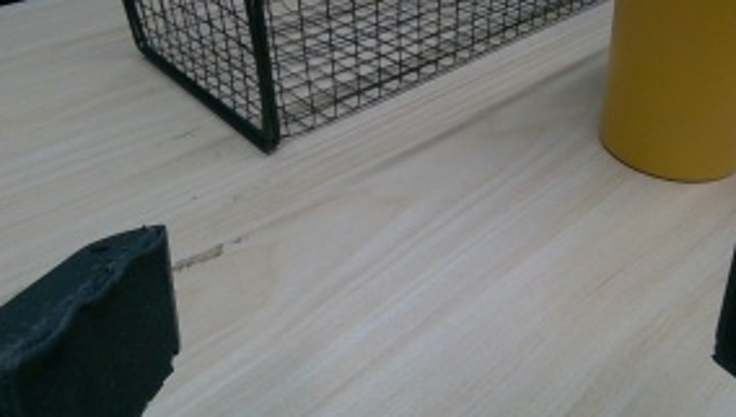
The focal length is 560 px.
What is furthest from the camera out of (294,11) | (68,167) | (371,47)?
(294,11)

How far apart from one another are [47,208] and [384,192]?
13.3cm

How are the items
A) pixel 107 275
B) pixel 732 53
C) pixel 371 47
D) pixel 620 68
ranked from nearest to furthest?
1. pixel 107 275
2. pixel 732 53
3. pixel 620 68
4. pixel 371 47

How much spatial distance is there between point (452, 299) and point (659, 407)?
0.214 ft

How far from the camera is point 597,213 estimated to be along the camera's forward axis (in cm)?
20.5

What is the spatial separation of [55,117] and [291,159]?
12.8 centimetres

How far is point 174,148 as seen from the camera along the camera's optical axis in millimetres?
256

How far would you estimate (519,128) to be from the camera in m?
0.254

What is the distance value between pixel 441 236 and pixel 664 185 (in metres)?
0.094

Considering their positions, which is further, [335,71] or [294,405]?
[335,71]

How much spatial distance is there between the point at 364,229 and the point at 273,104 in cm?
6.9

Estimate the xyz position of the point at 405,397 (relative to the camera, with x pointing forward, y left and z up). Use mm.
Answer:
(153, -10, -51)

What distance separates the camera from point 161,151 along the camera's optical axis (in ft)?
0.837

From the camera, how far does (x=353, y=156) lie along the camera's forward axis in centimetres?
24.3

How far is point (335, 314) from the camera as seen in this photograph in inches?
6.96

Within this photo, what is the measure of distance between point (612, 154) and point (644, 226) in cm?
4.5

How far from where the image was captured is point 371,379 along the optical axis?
0.518ft

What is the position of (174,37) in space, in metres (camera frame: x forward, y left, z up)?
(0.352, 0.118, 0.105)

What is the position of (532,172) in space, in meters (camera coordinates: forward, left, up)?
(0.228, -0.068, 0.015)

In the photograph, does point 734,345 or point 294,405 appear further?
point 294,405

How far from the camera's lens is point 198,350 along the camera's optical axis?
0.170 meters

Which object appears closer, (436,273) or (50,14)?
(436,273)

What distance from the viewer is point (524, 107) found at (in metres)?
0.267
